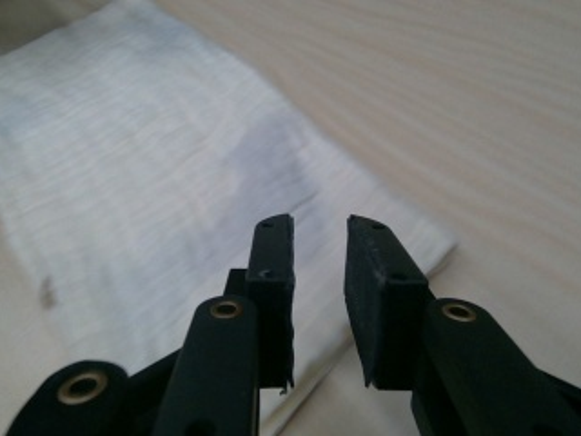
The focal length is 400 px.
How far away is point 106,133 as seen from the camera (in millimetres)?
216

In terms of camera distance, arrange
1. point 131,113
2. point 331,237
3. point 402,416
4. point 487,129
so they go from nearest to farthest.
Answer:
point 402,416, point 331,237, point 487,129, point 131,113

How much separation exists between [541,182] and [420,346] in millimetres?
142

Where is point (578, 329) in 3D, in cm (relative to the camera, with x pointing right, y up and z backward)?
(10.2, -4.0, -14.2)

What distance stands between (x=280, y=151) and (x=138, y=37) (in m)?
0.152

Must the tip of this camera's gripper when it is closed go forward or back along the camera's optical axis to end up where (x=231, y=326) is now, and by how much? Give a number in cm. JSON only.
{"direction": "back", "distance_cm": 4.7}

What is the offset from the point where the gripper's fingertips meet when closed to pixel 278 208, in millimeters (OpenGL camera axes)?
(-11, 13, -68)

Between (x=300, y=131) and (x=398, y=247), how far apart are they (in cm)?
13.2

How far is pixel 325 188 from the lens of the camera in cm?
18.5

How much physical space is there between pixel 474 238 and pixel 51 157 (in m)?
0.214

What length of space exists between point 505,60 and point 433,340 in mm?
219

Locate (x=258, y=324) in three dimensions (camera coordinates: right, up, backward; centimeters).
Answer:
(-0.6, -2.0, -7.2)

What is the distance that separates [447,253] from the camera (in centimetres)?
16.2

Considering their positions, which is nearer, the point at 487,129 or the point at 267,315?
the point at 267,315

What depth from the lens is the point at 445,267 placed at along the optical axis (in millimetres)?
159

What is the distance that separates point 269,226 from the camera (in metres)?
0.098

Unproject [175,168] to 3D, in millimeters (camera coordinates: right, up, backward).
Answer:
(-58, 25, -197)

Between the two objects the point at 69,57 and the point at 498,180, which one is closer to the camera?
the point at 498,180

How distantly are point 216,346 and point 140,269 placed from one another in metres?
0.118

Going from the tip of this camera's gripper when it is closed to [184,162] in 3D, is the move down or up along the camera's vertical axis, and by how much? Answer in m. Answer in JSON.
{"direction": "up", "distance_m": 0.037}

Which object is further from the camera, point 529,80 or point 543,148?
point 529,80

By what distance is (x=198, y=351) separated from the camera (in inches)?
2.35

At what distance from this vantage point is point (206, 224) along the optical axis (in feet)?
0.582

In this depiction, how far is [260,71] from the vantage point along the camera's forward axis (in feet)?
0.776

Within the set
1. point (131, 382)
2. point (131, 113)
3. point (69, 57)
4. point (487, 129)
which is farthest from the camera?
point (69, 57)

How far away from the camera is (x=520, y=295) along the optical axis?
15.0 cm

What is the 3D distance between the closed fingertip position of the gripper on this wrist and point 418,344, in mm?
45
